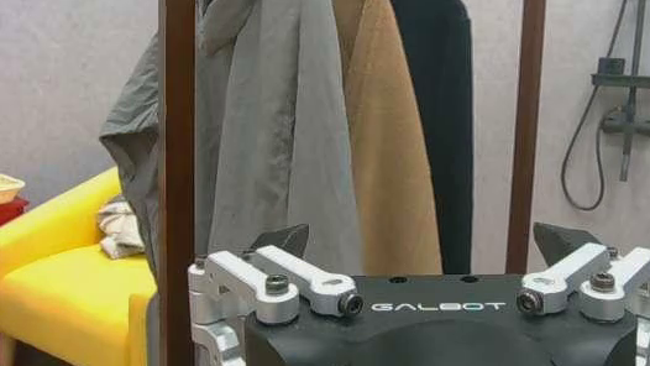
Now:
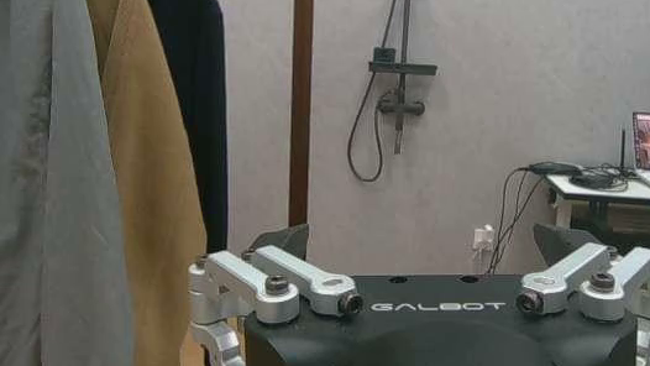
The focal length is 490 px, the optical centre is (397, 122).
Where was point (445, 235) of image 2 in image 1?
out of view
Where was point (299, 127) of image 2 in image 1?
[525, 149]
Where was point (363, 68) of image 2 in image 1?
[584, 81]
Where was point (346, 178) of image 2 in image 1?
[559, 204]
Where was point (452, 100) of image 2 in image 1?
out of view
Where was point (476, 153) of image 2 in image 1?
out of view
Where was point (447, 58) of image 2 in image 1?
out of view
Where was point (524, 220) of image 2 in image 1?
out of view
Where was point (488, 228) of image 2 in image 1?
out of view
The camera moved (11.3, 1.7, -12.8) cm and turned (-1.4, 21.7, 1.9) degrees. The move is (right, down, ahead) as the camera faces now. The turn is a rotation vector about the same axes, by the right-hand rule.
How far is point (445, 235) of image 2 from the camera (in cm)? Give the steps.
Same point in image 1: out of view, so can't triangulate
Depth ≈ 213.3 cm
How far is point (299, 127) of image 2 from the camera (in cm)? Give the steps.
Same point in image 1: (525, 149)
Lens distortion: small
With the camera's turn undone = (525, 149) rotated by (1.4, -21.7, -1.9) degrees = (337, 135)
Shift in x = 337 - 299 = 38 px
Pixels from centre = 337 - 397 = -60 px
Depth = (focal length · move right - pixels from centre · move ahead) / shift = (490 · 11.3 - (-60) · (-12.8)) / 38 = (5537 - 768) / 38 = 4769 / 38 = 125.5 cm
